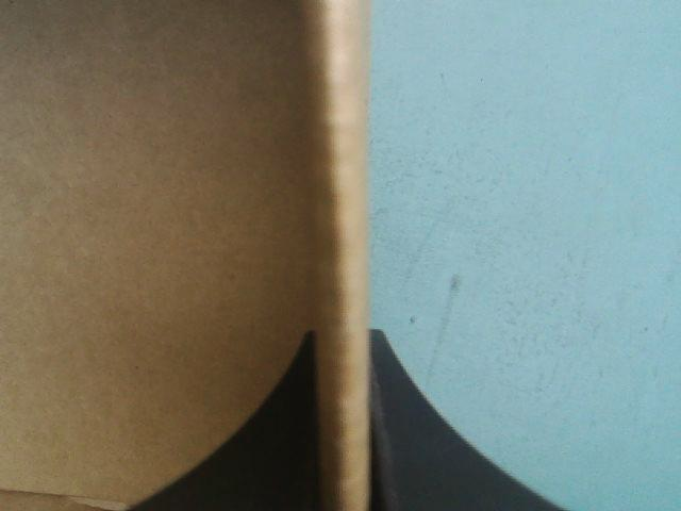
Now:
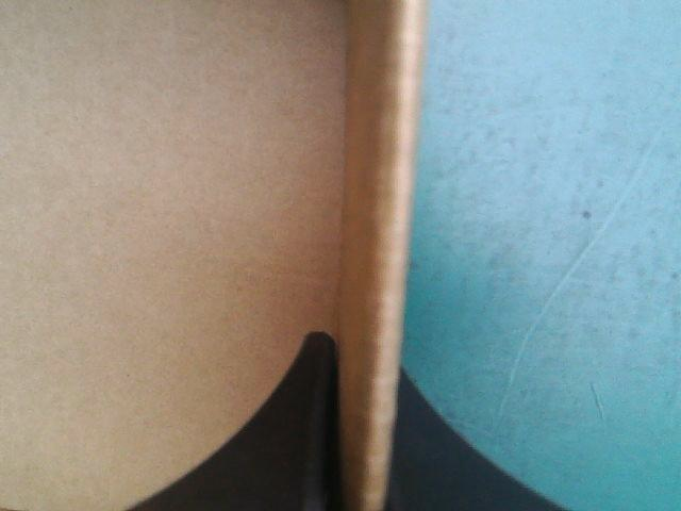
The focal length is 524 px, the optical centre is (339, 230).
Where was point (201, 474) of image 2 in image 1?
on the gripper
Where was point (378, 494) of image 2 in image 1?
on the gripper
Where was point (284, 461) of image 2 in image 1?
on the gripper
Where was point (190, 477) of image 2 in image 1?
on the gripper
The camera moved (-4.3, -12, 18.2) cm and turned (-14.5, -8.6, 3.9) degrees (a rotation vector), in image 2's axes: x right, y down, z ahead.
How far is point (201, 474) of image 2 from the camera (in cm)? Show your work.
In image 1: it moves with the camera, so can't triangulate
Depth by eye ≈ 6.6 cm
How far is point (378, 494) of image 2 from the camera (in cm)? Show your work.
In image 1: it moves with the camera, so can't triangulate
Depth by eye ≈ 6.5 cm
